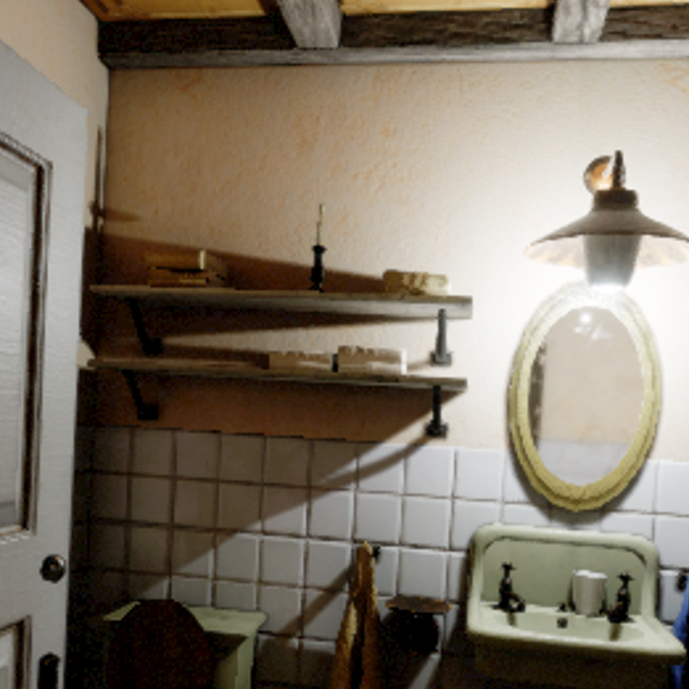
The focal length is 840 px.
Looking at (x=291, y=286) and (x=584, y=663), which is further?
(x=291, y=286)

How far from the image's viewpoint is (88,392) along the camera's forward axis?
3162 millimetres

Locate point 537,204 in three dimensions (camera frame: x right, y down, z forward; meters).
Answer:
(0.65, -0.45, 3.04)

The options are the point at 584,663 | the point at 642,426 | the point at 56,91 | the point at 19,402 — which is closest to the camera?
the point at 19,402

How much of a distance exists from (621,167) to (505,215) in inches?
17.4

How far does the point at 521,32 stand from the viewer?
3.00m

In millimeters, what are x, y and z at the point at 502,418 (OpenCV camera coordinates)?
(547, 280, 2980)

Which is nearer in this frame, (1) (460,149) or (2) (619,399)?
(2) (619,399)

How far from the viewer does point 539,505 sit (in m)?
2.93

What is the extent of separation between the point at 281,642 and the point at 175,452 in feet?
2.68

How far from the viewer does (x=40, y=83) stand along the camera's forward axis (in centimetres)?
157

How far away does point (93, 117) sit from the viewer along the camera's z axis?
3199mm

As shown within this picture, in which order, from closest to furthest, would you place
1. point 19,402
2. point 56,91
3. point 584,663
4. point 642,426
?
point 19,402 < point 56,91 < point 584,663 < point 642,426

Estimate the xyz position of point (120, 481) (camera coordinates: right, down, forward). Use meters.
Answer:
(-0.87, 0.54, 3.16)

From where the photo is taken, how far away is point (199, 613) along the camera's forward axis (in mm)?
2957

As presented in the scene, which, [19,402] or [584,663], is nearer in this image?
[19,402]

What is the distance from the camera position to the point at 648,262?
2.88m

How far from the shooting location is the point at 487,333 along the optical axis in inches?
119

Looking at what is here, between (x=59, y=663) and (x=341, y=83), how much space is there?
89.6 inches

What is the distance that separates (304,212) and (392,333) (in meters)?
0.55

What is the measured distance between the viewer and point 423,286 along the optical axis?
2.78 m

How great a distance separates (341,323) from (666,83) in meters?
1.33

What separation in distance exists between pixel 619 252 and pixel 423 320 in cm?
71
